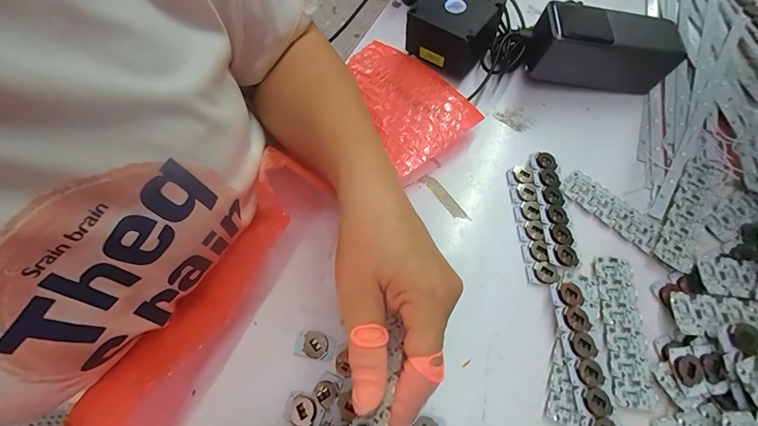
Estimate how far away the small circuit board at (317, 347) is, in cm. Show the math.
Opposite edges: (296, 339), (335, 351)
Actual size ~ 3.1 cm
Apparent size = sqrt((335 - 296)**2 + (351 - 339)**2) = 41 px
Focal length ~ 350 px
Depth = focal length * actual size / apparent size = 350 * 3.1 / 41 = 26.5 cm
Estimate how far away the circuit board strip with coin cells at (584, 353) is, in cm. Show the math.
Opposite edges: (576, 285), (576, 424)
Actual size ~ 10.0 cm
Apparent size = 424 - 285 = 139 px
Depth = focal length * actual size / apparent size = 350 * 10.0 / 139 = 25.2 cm
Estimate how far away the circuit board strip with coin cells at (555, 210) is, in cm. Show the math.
Opposite edges: (538, 151), (566, 268)
Actual size ~ 10.3 cm
Apparent size = sqrt((566 - 538)**2 + (268 - 151)**2) = 120 px
Depth = focal length * actual size / apparent size = 350 * 10.3 / 120 = 30.0 cm
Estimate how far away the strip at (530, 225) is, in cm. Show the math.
Opposite edges: (522, 166), (546, 284)
Actual size ~ 10.4 cm
Apparent size = sqrt((546 - 522)**2 + (284 - 166)**2) = 120 px
Depth = focal length * actual size / apparent size = 350 * 10.4 / 120 = 30.3 cm
